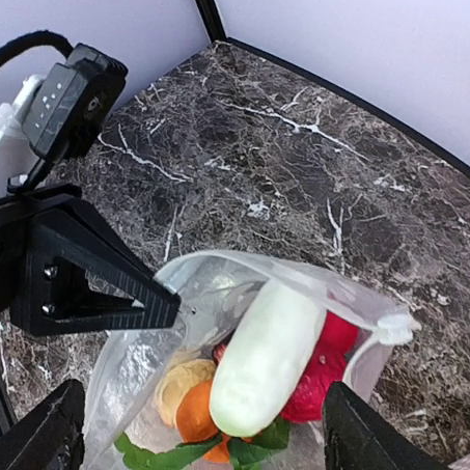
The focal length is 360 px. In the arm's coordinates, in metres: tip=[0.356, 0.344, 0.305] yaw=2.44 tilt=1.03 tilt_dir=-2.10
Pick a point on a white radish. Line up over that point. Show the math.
White radish: at (269, 351)
Where the gripper would land: (265, 411)
Error right in the image ≈ 0.006 m
Error up in the image ≈ 0.039 m
Image right, in the arm's axes = (cos(yaw), sin(yaw)) = (cos(2.44), sin(2.44)) = (-0.764, 0.645)
Image up, in the arm's axes = (-sin(yaw), cos(yaw)) = (-0.645, -0.764)
Move = error right · image right + error up · image up = 0.006 · (-0.764, 0.645) + 0.039 · (-0.645, -0.764) = (-0.030, -0.026) m
Goal = tip + move = (0.356, 0.344) + (-0.030, -0.026) = (0.326, 0.318) m
Distance to move = √((-0.030)² + (-0.026)²) = 0.040 m
Lined up already (within 0.02 m)? 0.040 ≥ 0.02, so no
